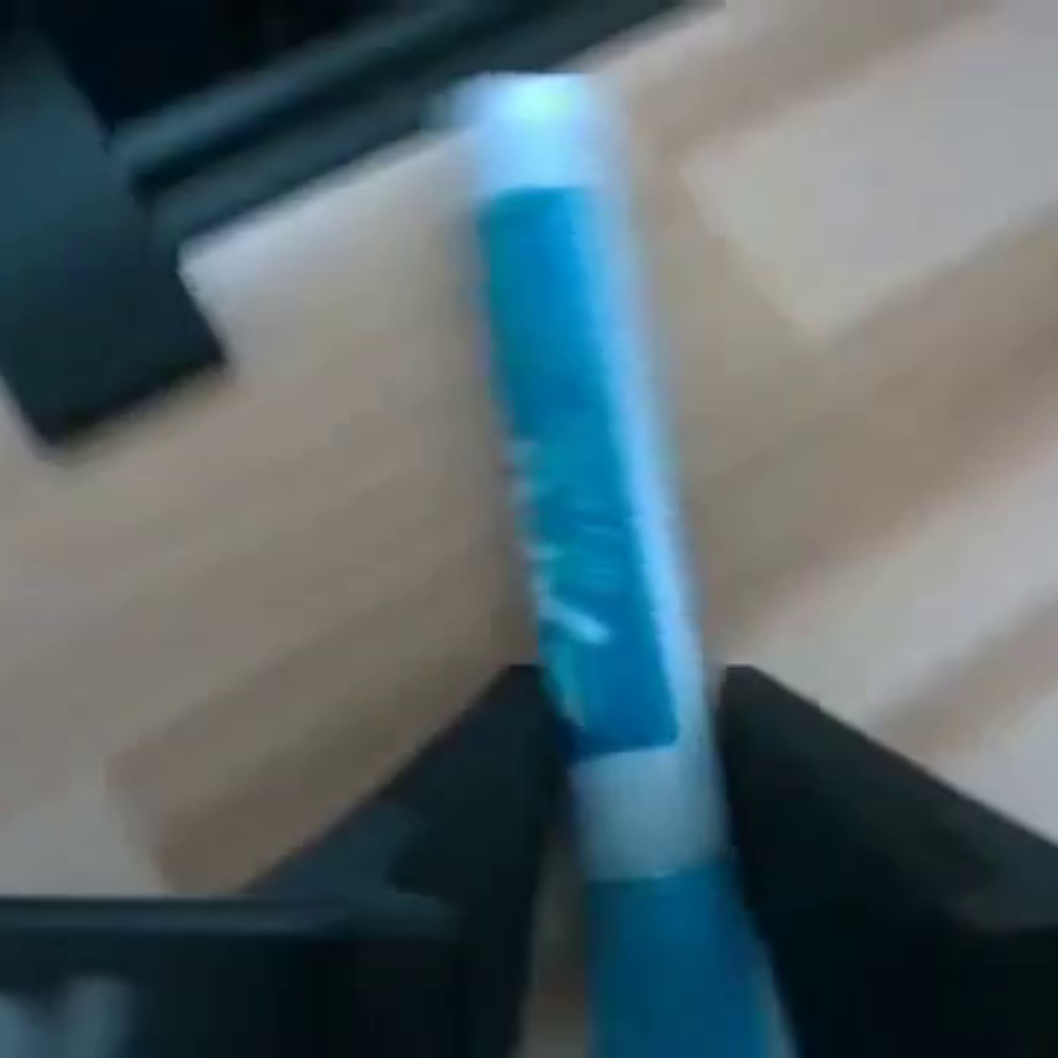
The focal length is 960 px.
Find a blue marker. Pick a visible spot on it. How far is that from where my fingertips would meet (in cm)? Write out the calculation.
Where the fingertips would meet: pixel (635, 696), depth ≈ 10.9 cm
Blue marker: pixel (686, 1003), depth ≈ 8.6 cm
Ahead = object depth − fingertip depth = 8.6 − 10.9 = -2.3 cm
Right of the fingertips ≈ 0.2 cm
Down from the fingertips ≈ 2.4 cm
Total distance = √(ahead² + right² + down²) = √((-2.3)² + 0.2² + 2.4²) = 3.3 cm
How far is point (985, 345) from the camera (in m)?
0.115
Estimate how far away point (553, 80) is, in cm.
10.1
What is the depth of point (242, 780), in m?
0.097
